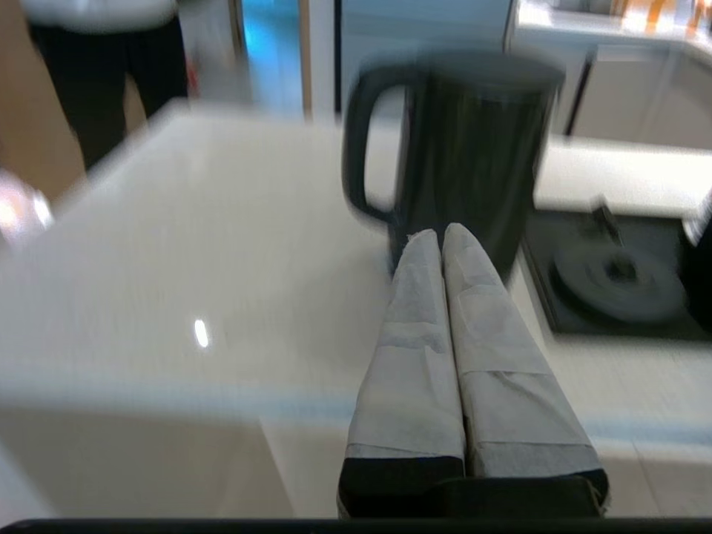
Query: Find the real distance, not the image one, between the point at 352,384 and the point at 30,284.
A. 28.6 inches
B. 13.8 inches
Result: B
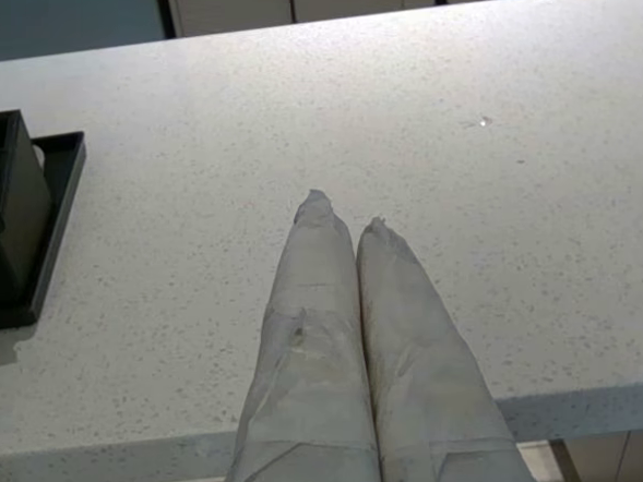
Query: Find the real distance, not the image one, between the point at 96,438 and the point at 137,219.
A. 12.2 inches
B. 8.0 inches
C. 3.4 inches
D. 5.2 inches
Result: B
